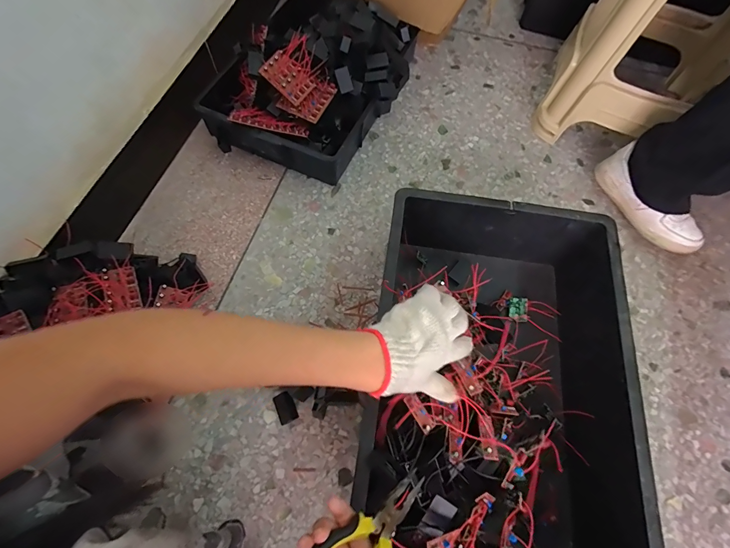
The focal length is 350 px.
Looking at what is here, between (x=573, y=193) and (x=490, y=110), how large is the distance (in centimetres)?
30.2

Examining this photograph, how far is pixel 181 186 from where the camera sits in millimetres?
776

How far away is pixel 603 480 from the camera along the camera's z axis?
1.679 ft

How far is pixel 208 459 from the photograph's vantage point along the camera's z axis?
0.565 meters

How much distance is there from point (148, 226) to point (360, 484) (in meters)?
0.647

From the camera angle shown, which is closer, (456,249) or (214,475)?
(214,475)

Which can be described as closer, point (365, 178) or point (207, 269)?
point (207, 269)

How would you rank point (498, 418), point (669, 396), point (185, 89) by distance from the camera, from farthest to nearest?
point (185, 89) > point (669, 396) > point (498, 418)

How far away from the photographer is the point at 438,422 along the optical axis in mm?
397

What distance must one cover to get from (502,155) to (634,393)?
0.590m

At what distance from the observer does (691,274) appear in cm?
73.7

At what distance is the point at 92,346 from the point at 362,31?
755 millimetres

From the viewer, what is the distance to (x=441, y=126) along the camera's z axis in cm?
88.0

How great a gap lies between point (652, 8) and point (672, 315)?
56.6 cm

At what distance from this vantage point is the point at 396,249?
0.538m

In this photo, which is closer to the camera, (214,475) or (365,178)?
(214,475)

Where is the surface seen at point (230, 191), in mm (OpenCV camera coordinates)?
(-299, -183, 775)

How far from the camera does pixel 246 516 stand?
537mm

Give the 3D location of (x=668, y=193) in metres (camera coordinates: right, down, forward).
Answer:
(0.594, -0.158, 0.686)

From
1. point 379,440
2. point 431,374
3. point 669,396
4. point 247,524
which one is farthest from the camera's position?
point 669,396

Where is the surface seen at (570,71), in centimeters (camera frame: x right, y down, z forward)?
(45.5, -44.8, 77.6)

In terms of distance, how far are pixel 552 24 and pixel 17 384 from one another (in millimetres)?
1345

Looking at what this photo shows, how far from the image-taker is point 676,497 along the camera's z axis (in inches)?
22.38
